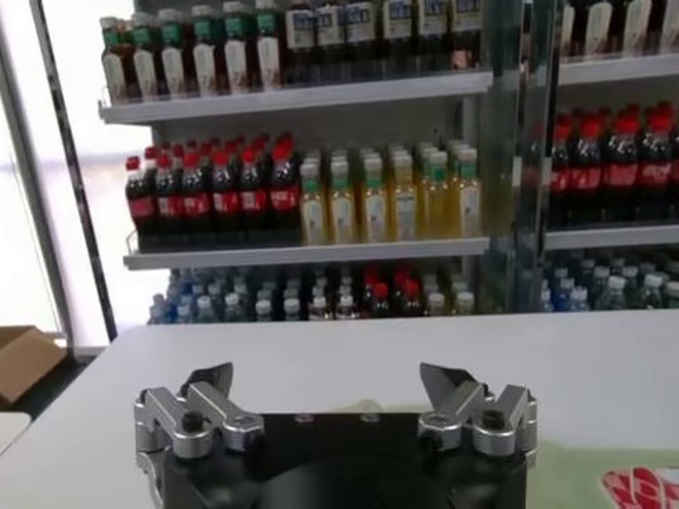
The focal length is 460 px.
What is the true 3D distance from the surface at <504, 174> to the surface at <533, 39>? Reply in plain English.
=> It comes to 26.3 centimetres.
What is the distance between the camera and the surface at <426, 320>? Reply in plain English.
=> 57.5 centimetres, roughly.
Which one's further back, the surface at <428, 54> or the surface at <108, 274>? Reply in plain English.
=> The more distant is the surface at <108, 274>.
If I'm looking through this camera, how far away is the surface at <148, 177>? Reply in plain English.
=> Somewhere near 108.3 centimetres.
